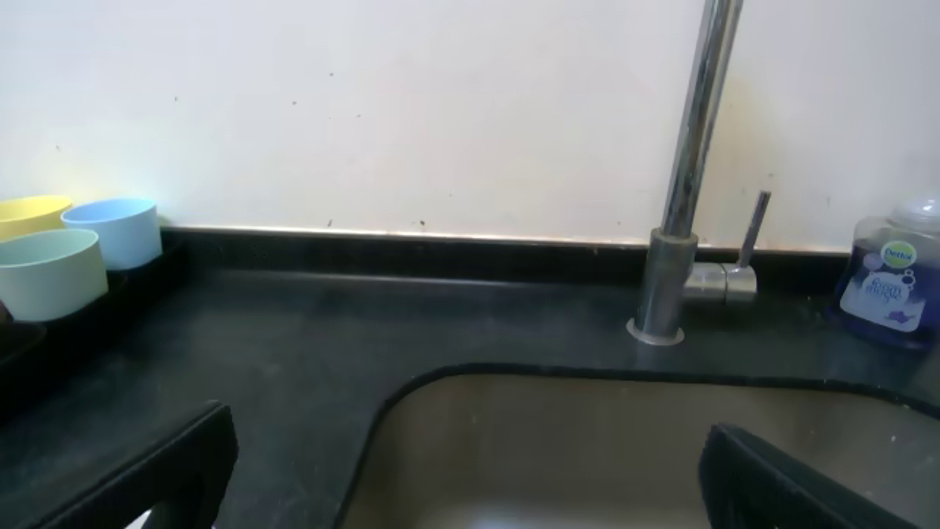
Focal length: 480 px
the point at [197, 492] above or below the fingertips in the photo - below
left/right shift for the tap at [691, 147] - 6.7in right
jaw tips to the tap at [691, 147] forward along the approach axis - 12.2in
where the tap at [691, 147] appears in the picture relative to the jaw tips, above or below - above
